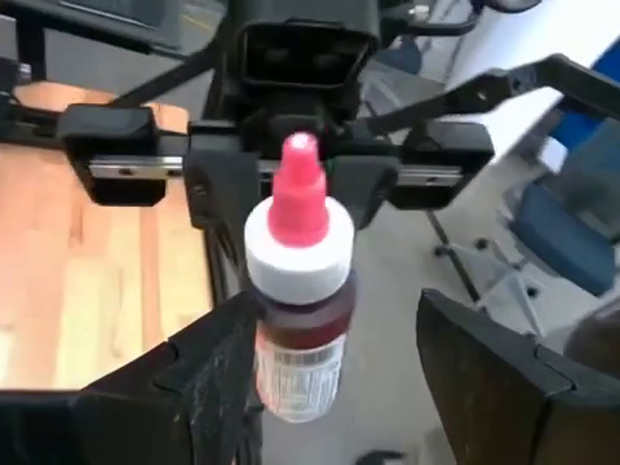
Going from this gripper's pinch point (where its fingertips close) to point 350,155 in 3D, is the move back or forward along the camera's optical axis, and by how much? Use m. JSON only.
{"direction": "forward", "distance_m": 0.087}

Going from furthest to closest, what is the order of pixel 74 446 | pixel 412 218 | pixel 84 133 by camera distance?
pixel 412 218 → pixel 84 133 → pixel 74 446

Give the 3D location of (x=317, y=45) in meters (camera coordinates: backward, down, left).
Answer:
(-0.158, -0.070, -0.003)

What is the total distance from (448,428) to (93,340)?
51.4 cm

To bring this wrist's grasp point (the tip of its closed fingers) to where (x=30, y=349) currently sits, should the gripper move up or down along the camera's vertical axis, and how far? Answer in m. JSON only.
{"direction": "down", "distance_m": 0.113}

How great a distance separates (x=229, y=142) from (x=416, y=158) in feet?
0.295

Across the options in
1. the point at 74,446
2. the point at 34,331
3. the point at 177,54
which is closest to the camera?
the point at 74,446

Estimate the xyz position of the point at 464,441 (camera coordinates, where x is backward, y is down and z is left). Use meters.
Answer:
(-0.080, 0.040, -0.030)

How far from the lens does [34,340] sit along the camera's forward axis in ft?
1.544

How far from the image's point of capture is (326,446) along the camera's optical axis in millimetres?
1404

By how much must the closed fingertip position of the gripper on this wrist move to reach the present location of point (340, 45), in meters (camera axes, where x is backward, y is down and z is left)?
(-0.049, -0.091, -0.004)

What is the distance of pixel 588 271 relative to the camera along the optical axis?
180.5 centimetres

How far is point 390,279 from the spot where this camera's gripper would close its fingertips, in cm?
203.8

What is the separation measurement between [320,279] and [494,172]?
12.234 ft

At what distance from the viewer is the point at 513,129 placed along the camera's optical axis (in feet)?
10.852

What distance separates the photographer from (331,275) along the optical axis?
10.3 centimetres

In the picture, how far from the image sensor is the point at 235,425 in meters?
0.085

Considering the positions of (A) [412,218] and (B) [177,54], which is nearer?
(B) [177,54]

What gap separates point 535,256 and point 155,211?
179.2 centimetres

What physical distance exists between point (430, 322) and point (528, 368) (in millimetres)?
29

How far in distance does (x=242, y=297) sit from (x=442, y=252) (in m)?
2.446

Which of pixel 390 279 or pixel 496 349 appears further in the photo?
pixel 390 279

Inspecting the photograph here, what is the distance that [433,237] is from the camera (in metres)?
2.514

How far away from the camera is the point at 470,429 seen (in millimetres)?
77

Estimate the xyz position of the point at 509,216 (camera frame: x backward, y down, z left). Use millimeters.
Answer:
(-1992, -76, -941)

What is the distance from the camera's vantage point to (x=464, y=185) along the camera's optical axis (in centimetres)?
21.6
